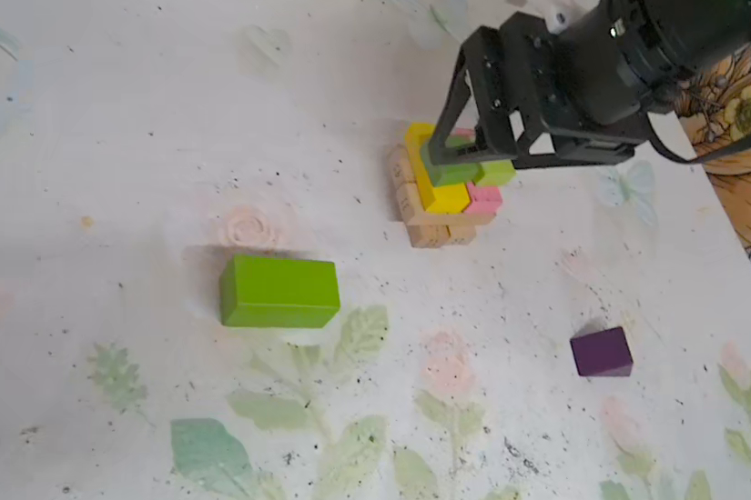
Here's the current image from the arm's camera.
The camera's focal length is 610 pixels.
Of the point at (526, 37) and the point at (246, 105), the point at (246, 105) is lower.
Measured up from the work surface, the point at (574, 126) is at 15.4 centimetres.
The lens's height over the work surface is 32.6 centimetres.
